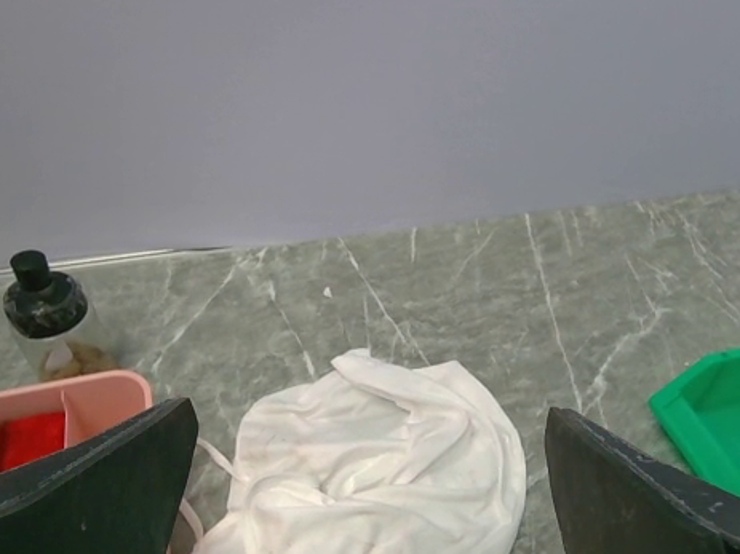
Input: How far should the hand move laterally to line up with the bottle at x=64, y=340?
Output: Left 26.7 cm
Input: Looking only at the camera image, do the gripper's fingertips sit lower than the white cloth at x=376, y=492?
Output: No
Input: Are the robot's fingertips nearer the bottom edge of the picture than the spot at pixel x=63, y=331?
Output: Yes
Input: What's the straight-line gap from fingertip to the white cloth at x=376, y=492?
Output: 35.1 cm
